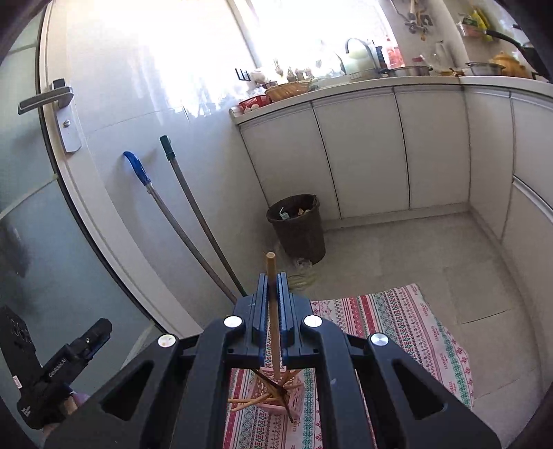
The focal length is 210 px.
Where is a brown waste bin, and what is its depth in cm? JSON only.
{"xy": [297, 225], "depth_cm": 92.9}
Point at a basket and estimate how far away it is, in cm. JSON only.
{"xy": [292, 397], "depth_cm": 26.3}
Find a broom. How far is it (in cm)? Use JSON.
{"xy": [194, 207], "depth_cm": 59.5}
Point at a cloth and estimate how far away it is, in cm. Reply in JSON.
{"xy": [397, 321], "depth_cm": 38.9}
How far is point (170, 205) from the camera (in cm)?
61.8
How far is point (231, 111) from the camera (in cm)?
98.7
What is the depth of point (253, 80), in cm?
126.1
